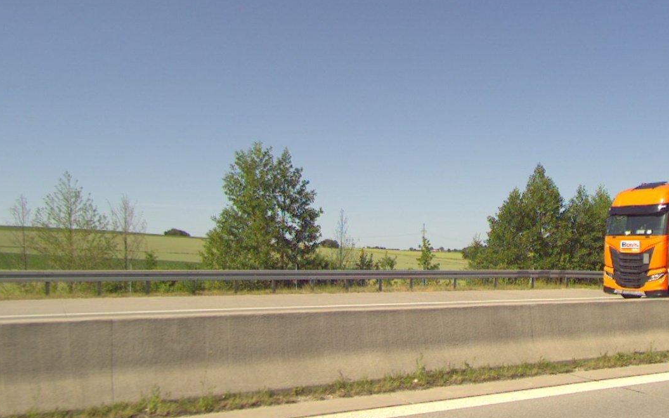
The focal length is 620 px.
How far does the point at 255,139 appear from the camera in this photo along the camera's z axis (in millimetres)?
25575

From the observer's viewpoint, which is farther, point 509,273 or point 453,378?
point 509,273

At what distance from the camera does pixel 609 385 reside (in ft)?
21.1

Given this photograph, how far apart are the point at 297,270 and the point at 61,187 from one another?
29.8 feet

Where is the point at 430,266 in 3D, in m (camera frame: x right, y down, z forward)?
(4.54, 2.58, 28.92)

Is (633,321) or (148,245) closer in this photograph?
(633,321)

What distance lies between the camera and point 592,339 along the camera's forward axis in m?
8.23

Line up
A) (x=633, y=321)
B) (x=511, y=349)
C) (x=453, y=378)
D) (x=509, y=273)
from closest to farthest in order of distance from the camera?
(x=453, y=378) → (x=511, y=349) → (x=633, y=321) → (x=509, y=273)

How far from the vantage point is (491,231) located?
30943 mm

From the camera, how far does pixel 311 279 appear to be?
964 inches

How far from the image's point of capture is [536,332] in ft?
25.9

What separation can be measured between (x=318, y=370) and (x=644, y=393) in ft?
11.2

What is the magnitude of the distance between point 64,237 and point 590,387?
767 inches

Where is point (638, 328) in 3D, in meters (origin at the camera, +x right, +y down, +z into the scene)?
(4.48, 1.68, 8.67)

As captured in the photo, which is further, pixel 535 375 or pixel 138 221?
pixel 138 221

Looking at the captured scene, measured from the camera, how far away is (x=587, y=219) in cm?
3193

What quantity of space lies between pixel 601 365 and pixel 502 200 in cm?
2605

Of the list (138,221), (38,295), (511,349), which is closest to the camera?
(511,349)

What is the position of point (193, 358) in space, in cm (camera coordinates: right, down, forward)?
(-132, 137, 603)

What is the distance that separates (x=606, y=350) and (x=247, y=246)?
18767mm

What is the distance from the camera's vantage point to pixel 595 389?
6.24 meters

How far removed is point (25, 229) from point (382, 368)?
2049 cm

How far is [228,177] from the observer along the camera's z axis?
1015 inches
